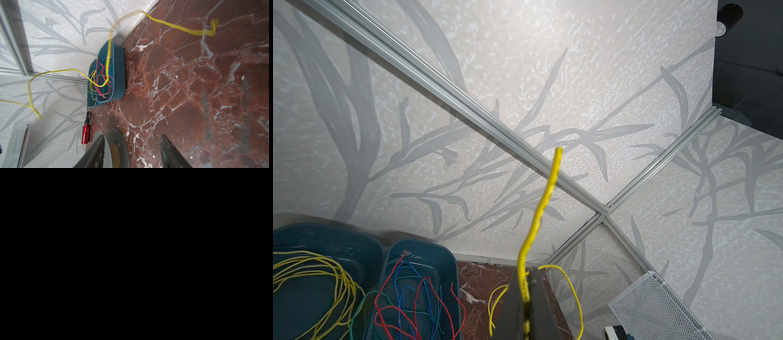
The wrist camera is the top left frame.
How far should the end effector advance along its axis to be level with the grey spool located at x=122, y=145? Around 16.3 cm to go.
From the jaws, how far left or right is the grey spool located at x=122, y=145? My estimate is 3.0 cm to the left.
